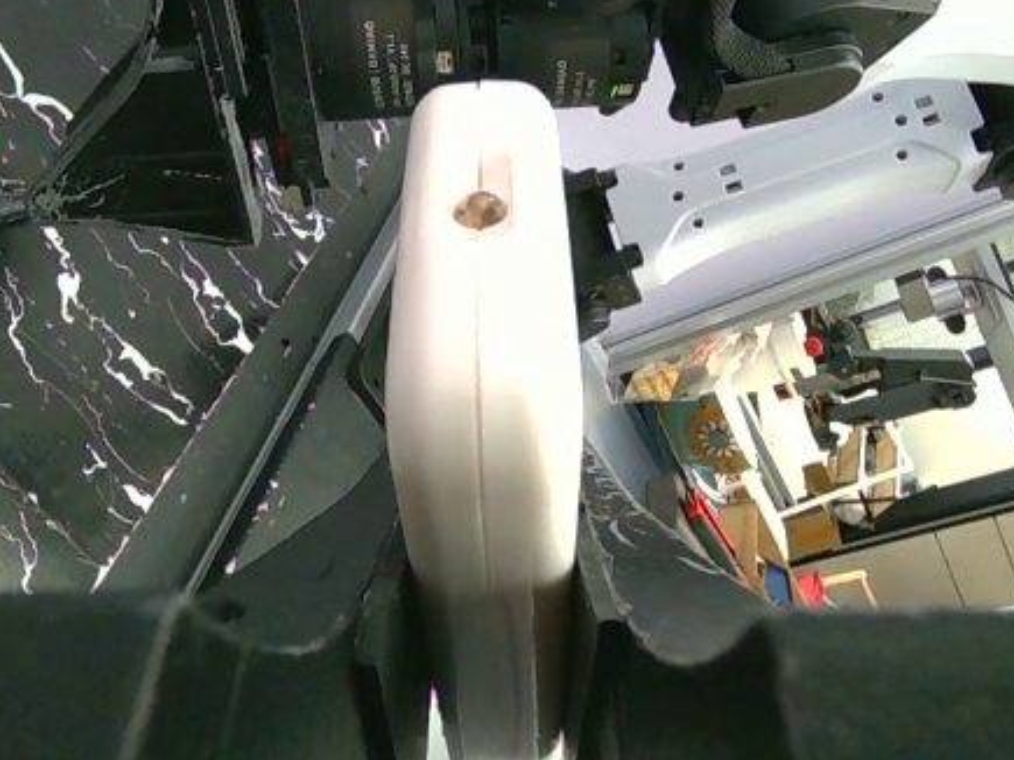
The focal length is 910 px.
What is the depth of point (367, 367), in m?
0.50
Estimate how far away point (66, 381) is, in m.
0.33
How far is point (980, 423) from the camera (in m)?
4.40
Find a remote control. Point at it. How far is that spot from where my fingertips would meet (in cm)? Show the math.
Where the fingertips would meet: pixel (495, 443), depth ≈ 14.9 cm
Remote control: pixel (486, 411), depth ≈ 7.5 cm
Ahead = object depth - fingertip depth = 7.5 - 14.9 = -7.4 cm
Right of the fingertips ≈ 0.0 cm
Down from the fingertips ≈ -1.2 cm
Distance = sqrt(ahead^2 + right^2 + down^2) = sqrt((-7.4)^2 + 0.0^2 + (-1.2)^2) = 7.5 cm
